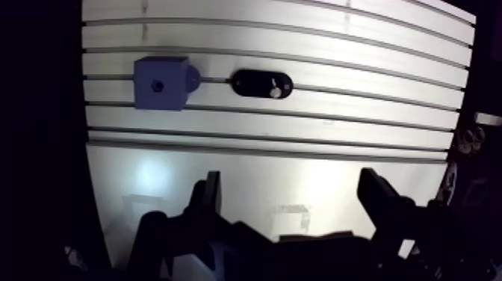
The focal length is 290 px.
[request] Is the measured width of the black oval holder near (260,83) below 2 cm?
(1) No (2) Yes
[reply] 1
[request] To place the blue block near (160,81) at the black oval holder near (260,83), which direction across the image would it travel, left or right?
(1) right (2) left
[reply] 1
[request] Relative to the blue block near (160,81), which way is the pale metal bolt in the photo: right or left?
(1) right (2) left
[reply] 1
